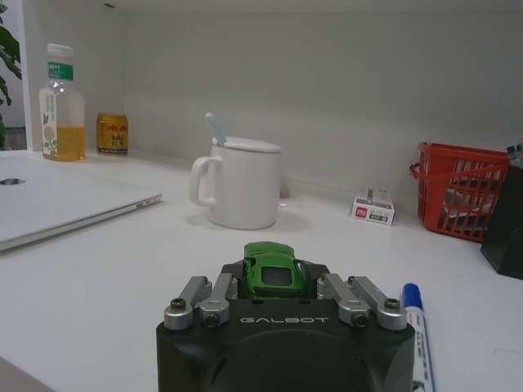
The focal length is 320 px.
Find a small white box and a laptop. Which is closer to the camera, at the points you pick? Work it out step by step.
Small white box: pixel (373, 206), depth ≈ 45.5 cm
Laptop: pixel (47, 200), depth ≈ 34.2 cm
Depths: 34.2 < 45.5
Answer: laptop
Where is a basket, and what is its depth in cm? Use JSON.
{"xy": [462, 179], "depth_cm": 40.1}
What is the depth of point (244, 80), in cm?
68.1
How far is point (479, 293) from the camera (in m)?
0.29
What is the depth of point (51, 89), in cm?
55.1
